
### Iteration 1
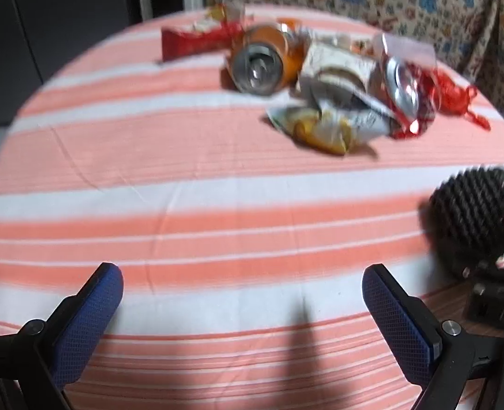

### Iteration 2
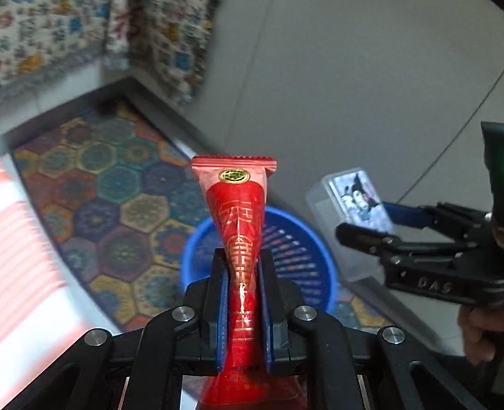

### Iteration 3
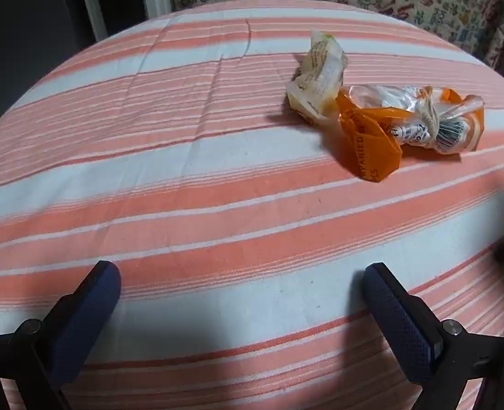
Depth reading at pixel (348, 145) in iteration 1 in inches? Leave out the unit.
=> 8.2
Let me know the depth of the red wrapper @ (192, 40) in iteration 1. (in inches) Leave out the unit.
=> 10.5
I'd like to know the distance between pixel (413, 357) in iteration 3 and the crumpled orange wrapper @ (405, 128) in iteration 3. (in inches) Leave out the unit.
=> 4.2
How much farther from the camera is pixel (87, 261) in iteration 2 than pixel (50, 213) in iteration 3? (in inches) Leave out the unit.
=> 17.9
